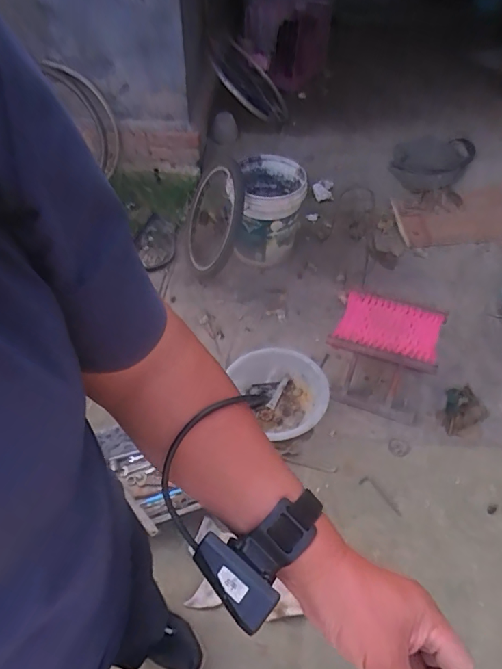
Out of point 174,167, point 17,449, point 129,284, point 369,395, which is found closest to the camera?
point 17,449

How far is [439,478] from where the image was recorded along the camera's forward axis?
1292mm

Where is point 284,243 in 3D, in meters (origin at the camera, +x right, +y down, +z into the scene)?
(0.144, -0.386, 1.903)

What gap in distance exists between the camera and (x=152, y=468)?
1.348 meters

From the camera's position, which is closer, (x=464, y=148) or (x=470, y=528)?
(x=470, y=528)

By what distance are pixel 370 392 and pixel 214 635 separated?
0.860m

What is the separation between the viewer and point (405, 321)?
4.543 feet

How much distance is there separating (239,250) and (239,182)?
0.972 feet

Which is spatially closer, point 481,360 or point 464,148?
point 481,360

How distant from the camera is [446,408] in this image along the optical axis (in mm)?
1387

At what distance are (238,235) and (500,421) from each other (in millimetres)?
1184

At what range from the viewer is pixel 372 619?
0.313m

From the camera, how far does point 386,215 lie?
1.932 metres

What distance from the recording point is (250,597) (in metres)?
0.322

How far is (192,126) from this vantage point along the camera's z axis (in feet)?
7.132

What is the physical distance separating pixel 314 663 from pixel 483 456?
731 mm

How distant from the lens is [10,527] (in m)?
0.210

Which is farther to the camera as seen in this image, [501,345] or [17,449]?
[501,345]

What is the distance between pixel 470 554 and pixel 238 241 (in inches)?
53.94

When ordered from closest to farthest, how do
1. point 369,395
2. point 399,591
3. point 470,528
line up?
point 399,591 < point 470,528 < point 369,395

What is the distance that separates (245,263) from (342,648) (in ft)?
5.607

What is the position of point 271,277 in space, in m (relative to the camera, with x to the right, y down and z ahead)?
(0.089, -0.245, 1.913)

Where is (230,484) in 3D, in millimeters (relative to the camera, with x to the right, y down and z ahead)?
(-16, 118, 350)
